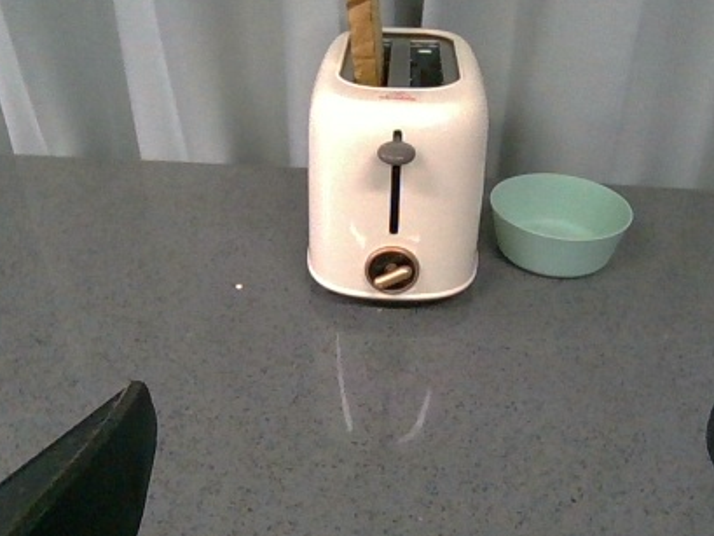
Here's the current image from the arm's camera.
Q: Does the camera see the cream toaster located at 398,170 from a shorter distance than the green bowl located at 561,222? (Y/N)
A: Y.
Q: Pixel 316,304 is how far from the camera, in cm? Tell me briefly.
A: Looking through the camera, pixel 316,304 is about 54.9 centimeters away.
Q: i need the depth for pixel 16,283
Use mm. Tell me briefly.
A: Pixel 16,283 sits 574 millimeters from the camera.
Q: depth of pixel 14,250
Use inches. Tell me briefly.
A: Pixel 14,250 sits 24.5 inches from the camera.
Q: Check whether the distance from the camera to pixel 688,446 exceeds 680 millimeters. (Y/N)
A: N.
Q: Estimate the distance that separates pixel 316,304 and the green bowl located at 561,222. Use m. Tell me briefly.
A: The straight-line distance between pixel 316,304 and the green bowl located at 561,222 is 0.255 meters.
